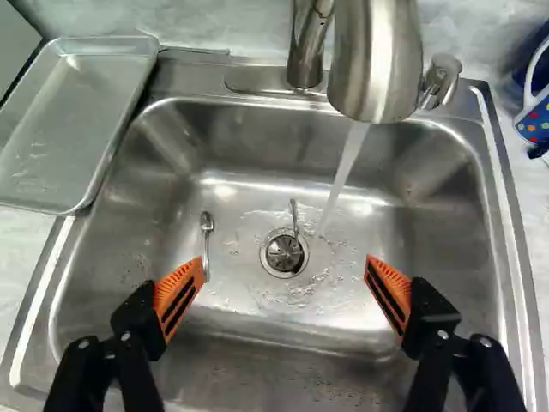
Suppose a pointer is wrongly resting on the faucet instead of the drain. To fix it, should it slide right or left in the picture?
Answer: left
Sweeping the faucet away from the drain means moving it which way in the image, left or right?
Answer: right
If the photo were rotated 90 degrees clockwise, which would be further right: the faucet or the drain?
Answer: the faucet
